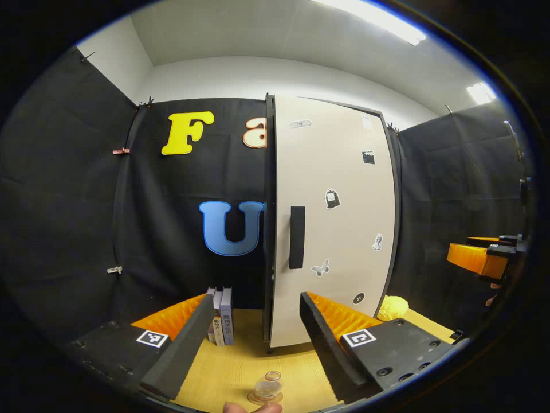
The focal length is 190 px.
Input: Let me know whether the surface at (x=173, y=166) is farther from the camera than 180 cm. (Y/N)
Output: N
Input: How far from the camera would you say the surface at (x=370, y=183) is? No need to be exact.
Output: It's 42 cm away.
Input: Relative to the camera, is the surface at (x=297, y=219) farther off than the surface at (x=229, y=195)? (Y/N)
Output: N
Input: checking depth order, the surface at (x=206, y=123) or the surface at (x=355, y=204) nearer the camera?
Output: The surface at (x=355, y=204) is closest.
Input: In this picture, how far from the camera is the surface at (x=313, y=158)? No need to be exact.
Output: It's 39 cm away.
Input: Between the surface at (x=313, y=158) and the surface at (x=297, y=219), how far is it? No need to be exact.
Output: That's roughly 16 cm.
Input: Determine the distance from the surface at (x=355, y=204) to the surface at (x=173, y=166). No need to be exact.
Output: approx 84 cm
